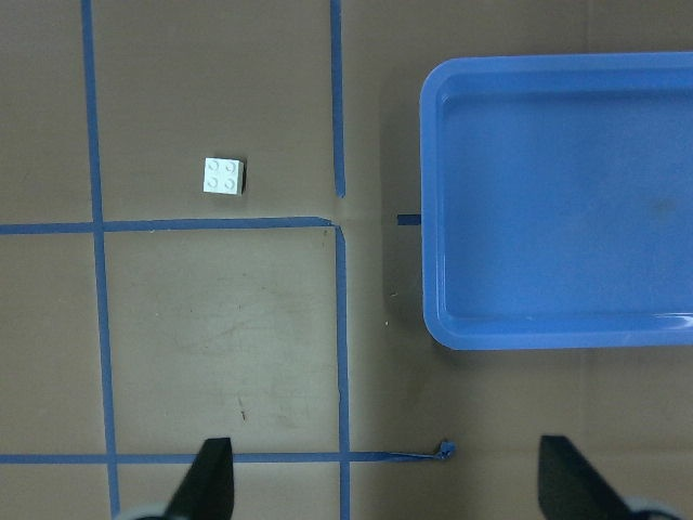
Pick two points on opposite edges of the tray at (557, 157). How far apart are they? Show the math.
Actual size ≈ 26.3 cm
Edge pixels: (555, 56), (561, 347)
Size in the image = √((561 − 555)² + (347 − 56)²) = 291 px
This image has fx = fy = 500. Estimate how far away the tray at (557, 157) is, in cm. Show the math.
Depth = focal length × actual size ÷ size in the image = 500 × 26.3 ÷ 291 = 45.2 cm
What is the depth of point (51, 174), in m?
0.50
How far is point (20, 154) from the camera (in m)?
0.50
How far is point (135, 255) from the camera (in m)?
0.50
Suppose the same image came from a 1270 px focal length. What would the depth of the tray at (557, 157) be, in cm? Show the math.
Depth = focal length × actual size ÷ size in the image = 1270 × 26.3 ÷ 291 = 114.8 cm
